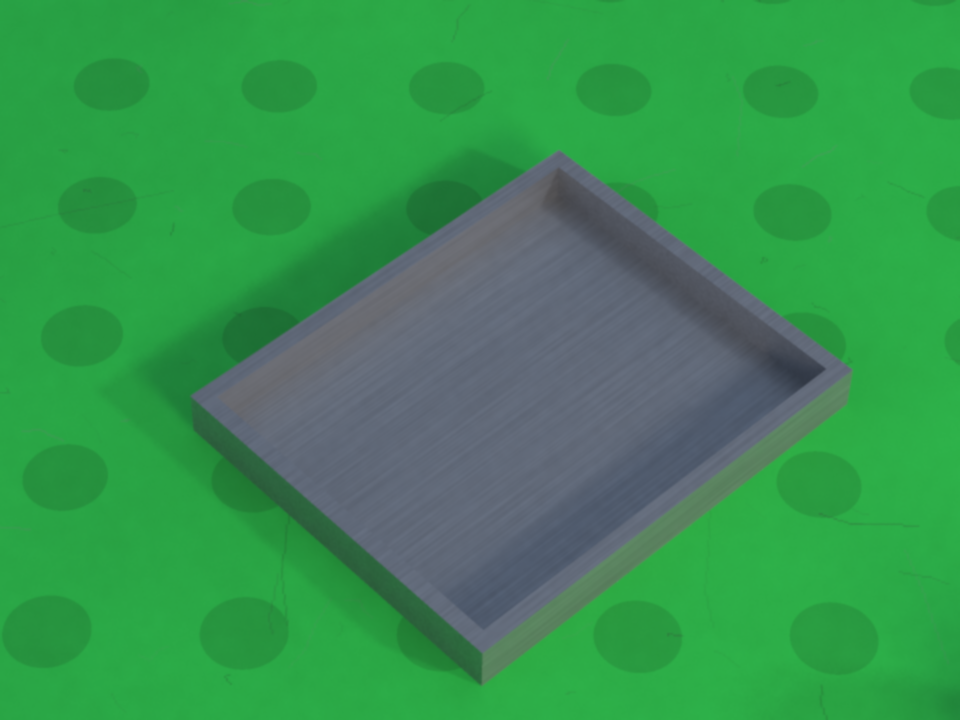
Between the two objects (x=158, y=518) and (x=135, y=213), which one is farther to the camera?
(x=135, y=213)

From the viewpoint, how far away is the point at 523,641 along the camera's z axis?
74.9 cm

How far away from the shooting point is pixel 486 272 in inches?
32.93

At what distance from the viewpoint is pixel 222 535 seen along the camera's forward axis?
777mm

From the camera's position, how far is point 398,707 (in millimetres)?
742

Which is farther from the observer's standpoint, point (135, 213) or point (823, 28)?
point (823, 28)

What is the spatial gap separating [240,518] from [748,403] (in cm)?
14.4

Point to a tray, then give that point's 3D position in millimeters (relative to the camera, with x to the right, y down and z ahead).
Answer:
(519, 411), at (11, 14, 803)

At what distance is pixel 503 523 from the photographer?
30.59 inches

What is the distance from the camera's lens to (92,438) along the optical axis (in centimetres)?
79.8

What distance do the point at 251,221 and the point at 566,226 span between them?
0.302ft

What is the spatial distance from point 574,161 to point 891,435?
0.13 meters

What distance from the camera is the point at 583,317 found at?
0.83 metres

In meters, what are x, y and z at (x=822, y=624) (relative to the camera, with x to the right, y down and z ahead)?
(0.089, 0.069, 0.761)

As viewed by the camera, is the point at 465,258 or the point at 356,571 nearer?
the point at 356,571

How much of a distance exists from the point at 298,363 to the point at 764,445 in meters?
0.13

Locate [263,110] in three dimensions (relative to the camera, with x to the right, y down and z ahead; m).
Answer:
(-0.066, -0.076, 0.883)

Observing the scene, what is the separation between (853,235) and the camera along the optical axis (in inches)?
33.56
